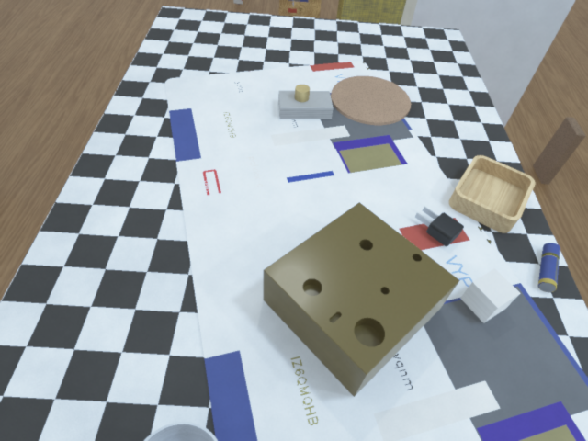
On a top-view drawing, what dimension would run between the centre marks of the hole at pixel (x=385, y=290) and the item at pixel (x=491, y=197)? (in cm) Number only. 20.2
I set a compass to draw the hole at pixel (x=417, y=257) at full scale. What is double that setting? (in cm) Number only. 0.8
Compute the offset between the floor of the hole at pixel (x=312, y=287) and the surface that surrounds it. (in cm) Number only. 0.9
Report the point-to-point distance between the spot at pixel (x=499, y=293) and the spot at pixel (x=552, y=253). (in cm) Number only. 9.3
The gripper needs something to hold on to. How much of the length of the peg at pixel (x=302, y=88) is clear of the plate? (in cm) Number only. 1.4
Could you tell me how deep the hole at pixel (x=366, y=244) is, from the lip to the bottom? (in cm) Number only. 1.2
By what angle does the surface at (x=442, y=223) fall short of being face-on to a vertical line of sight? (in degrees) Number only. 1
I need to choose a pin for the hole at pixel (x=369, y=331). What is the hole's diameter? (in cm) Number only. 2.1
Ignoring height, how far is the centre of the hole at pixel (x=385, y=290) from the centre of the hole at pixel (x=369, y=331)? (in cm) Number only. 3.6
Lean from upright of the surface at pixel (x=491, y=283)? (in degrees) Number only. 90
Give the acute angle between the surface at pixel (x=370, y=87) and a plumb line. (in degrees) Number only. 90
